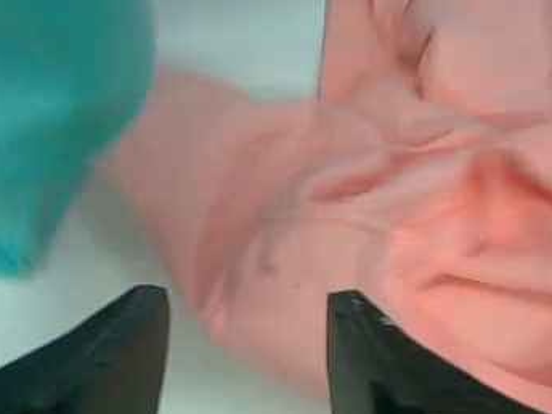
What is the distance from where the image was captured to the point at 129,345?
10.9 cm

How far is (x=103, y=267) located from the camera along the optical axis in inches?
15.28

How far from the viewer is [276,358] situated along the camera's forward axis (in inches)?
10.97

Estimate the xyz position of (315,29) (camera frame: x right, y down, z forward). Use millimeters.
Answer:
(29, -130, 465)

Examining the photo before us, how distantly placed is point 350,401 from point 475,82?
1.230 feet

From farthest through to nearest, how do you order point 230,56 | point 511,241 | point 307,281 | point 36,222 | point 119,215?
point 230,56 → point 119,215 → point 36,222 → point 511,241 → point 307,281

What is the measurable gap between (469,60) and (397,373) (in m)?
0.396

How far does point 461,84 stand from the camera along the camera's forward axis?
43.4cm

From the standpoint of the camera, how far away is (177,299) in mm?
395

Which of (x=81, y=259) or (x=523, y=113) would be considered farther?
(x=523, y=113)

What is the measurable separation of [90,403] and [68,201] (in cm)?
32.2

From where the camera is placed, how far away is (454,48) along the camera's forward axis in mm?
443

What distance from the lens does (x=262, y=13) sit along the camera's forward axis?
456mm

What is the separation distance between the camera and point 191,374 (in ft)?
1.269

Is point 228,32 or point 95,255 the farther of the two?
point 228,32

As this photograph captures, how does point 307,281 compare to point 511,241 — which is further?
point 511,241

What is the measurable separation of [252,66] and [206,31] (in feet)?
0.133

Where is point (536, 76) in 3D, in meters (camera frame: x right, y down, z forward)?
(0.194, -0.097, 0.471)

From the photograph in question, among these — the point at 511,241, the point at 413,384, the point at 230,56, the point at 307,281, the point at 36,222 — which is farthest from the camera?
the point at 230,56

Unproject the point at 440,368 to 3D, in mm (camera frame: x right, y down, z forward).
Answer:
(25, 24, 93)

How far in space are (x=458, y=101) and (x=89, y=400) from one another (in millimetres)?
387

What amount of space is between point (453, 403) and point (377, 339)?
0.027 m

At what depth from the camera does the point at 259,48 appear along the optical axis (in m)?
0.450
